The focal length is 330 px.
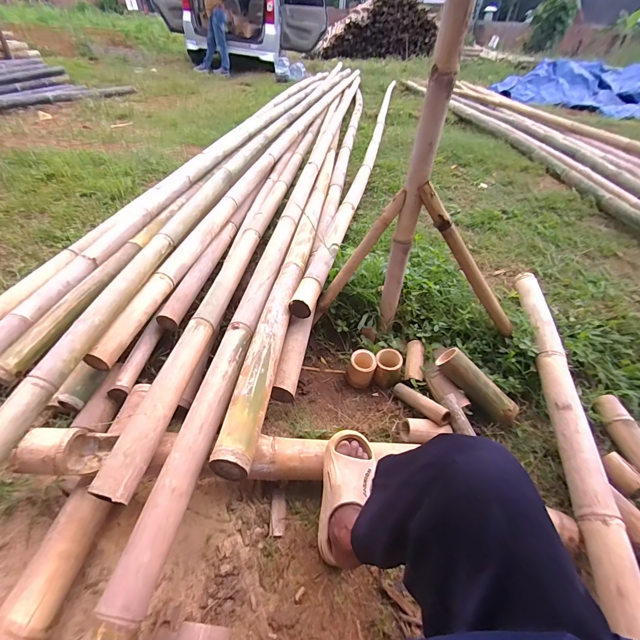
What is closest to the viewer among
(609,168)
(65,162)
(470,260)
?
(470,260)

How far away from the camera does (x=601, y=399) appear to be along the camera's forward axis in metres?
0.910

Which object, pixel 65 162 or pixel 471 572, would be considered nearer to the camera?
pixel 471 572

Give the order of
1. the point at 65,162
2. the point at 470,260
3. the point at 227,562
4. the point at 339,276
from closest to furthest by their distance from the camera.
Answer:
the point at 227,562
the point at 470,260
the point at 339,276
the point at 65,162

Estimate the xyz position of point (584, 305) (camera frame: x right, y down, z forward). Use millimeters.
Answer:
(931, -52, 1156)

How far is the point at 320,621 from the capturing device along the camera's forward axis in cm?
62.4

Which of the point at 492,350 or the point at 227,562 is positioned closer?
the point at 227,562

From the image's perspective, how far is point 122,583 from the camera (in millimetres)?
482

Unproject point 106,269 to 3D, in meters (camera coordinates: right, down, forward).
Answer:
(-0.771, -0.182, 1.188)

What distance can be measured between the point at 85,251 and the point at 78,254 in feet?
0.079

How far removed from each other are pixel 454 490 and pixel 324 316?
2.696ft

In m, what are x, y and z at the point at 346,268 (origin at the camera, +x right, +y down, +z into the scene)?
(0.081, -0.157, 1.002)

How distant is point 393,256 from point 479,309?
14.38 inches

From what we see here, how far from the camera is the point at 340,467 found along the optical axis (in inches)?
26.99

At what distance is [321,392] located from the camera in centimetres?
100.7

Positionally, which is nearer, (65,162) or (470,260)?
(470,260)

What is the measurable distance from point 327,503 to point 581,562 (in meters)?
0.545

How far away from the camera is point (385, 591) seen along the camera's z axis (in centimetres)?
66.4

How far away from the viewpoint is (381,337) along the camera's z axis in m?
1.104

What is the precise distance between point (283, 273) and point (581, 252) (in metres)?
1.314

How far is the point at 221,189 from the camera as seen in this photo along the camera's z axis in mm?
1437

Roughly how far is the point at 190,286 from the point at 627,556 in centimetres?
123.6

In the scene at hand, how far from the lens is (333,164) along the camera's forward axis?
1.951m
